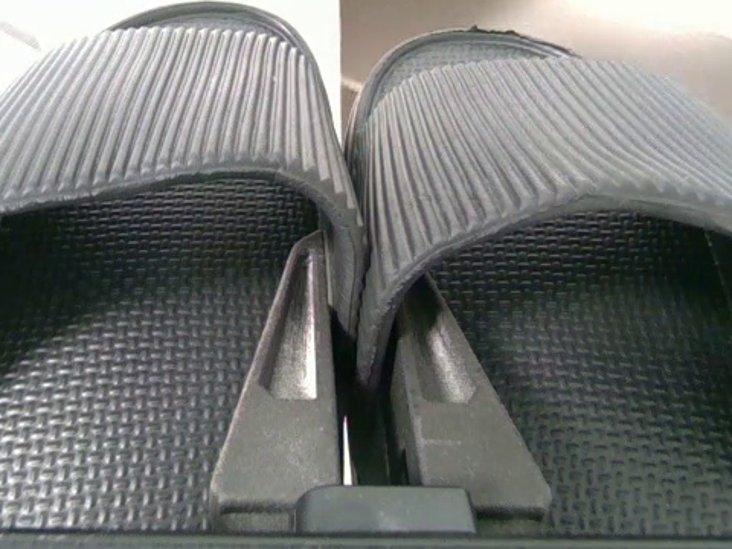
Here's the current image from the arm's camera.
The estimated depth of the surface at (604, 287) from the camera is 167 millimetres.
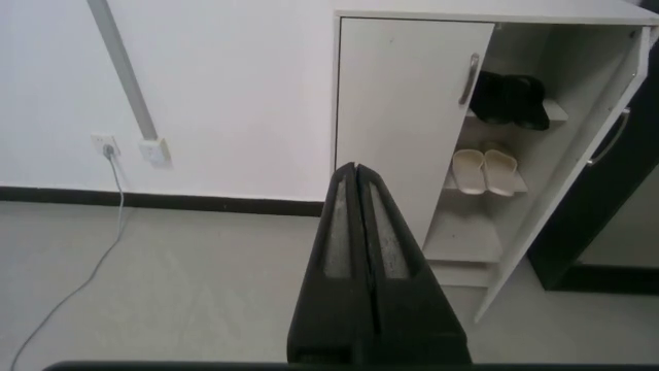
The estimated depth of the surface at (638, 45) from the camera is 484 millimetres.
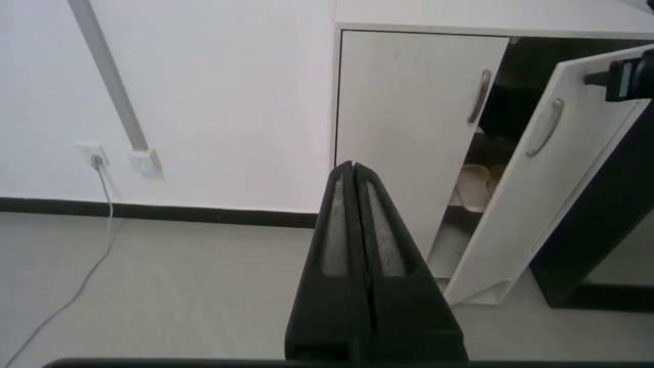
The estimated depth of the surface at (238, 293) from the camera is 898 millimetres.
